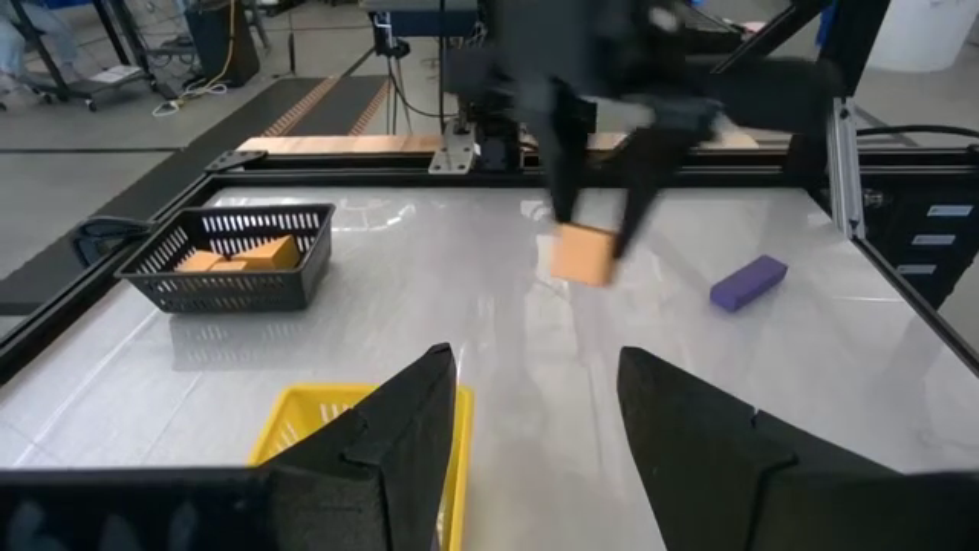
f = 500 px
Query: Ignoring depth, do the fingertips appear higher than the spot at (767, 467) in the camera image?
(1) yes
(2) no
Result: 1
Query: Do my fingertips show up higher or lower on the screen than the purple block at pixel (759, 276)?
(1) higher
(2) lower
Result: 2
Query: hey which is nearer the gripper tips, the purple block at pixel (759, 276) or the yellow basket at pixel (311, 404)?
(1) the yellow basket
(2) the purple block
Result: 1
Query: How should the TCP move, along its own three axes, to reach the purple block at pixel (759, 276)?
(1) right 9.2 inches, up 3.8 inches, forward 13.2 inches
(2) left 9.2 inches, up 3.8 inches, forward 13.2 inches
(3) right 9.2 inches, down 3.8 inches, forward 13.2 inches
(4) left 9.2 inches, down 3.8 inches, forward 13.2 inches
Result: 3
